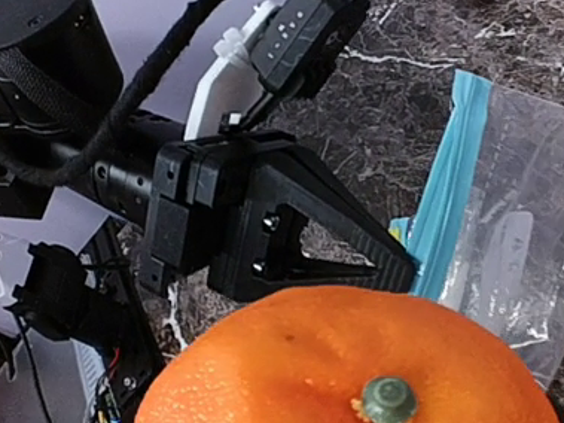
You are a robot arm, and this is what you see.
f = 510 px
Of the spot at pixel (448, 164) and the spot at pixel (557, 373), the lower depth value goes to the spot at pixel (448, 164).
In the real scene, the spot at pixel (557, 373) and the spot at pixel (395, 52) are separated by 0.377 metres, point to point.
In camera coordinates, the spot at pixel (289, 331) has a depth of 0.071 metres.
